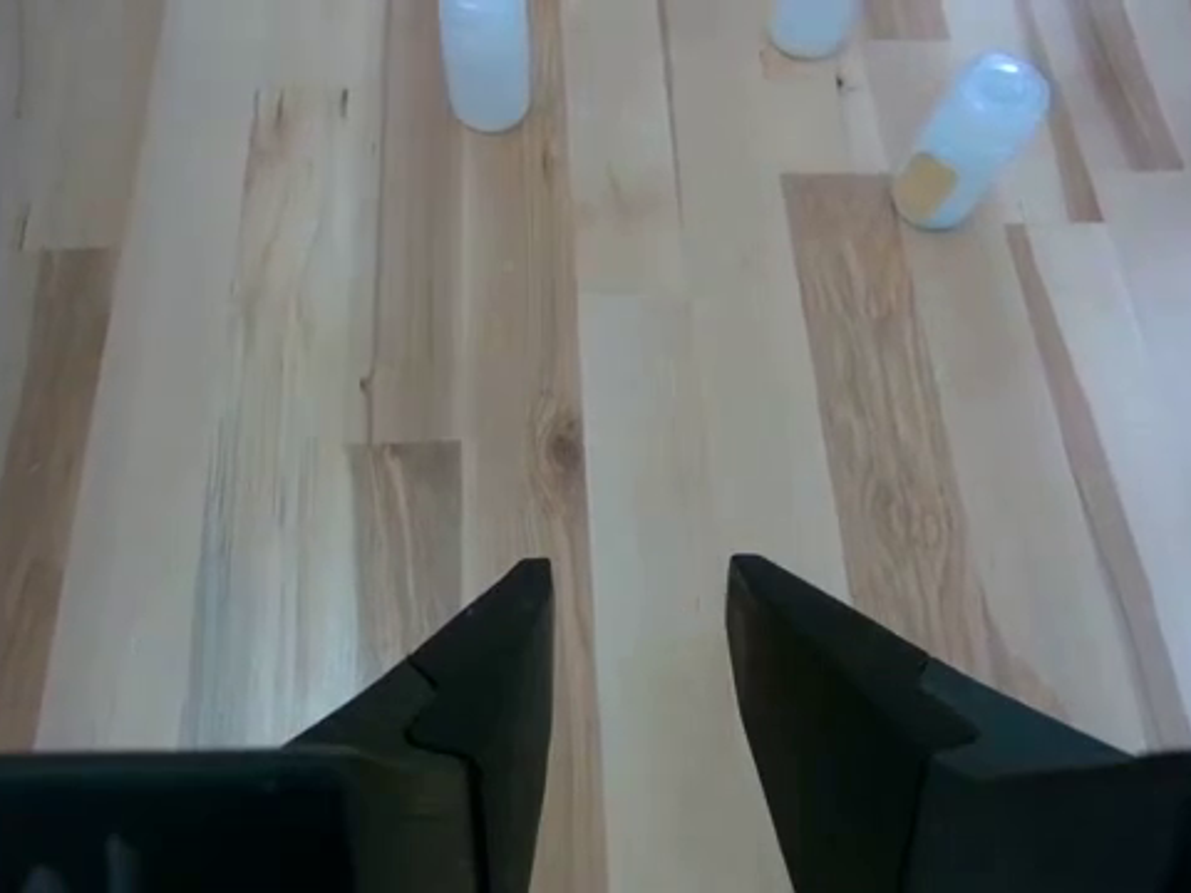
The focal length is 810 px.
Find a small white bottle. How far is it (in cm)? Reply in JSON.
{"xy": [991, 112], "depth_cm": 27.6}
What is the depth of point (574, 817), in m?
0.245
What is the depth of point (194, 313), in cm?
30.1
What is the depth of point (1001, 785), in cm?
4.9
